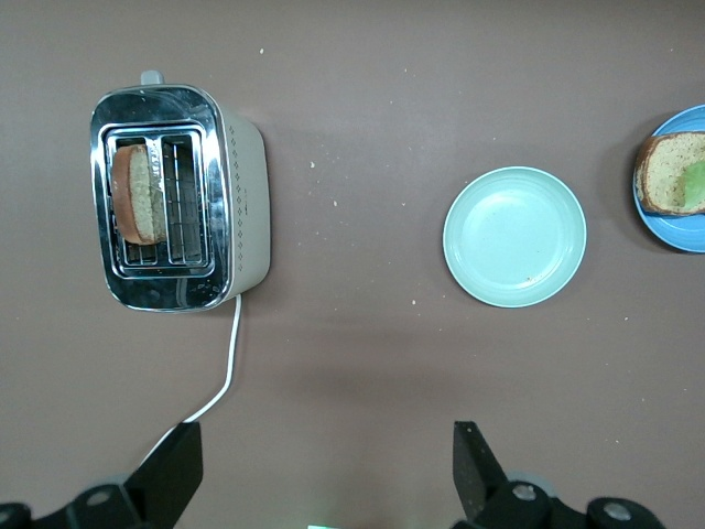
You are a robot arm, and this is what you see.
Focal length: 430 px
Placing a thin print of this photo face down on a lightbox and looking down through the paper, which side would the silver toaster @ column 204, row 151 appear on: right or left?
Right
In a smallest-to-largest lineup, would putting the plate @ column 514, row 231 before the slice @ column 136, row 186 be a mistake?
Yes
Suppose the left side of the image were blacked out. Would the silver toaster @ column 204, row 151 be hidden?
Yes
